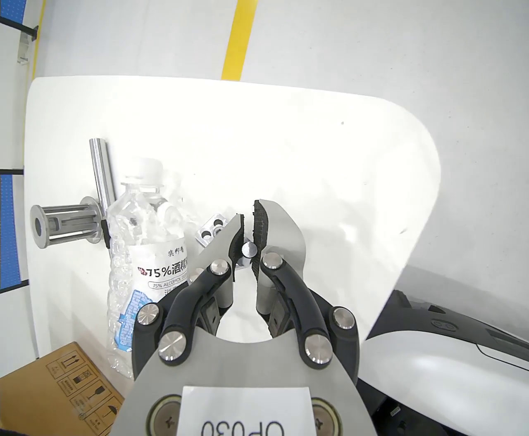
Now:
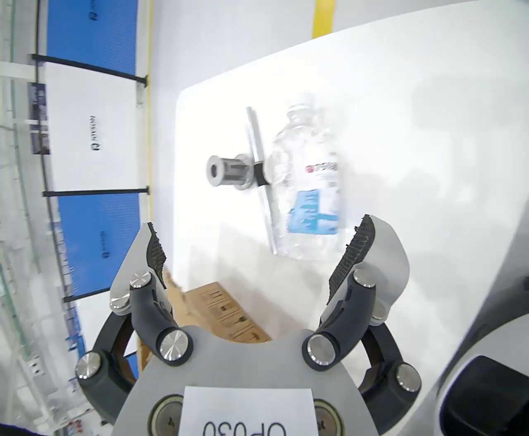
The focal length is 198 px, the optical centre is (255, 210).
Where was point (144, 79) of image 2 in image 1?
[34, 30]
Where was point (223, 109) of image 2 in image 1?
[74, 124]
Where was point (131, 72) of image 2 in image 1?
[16, 19]
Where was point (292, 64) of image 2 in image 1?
[153, 98]
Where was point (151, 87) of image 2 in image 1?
[40, 40]
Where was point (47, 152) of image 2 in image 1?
out of view
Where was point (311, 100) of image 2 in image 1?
[171, 156]
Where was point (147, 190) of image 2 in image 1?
[20, 172]
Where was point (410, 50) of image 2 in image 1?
[280, 136]
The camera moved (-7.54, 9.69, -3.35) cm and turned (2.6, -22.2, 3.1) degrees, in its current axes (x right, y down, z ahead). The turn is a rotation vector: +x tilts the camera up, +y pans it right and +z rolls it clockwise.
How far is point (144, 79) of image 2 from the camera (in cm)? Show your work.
Same point in image 1: (34, 30)
Lens distortion: too large to triangulate
Depth by eye ≈ 242.6 cm
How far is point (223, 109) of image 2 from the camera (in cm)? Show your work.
Same point in image 1: (74, 124)
Lens distortion: too large to triangulate
Depth by eye ≈ 36.6 cm
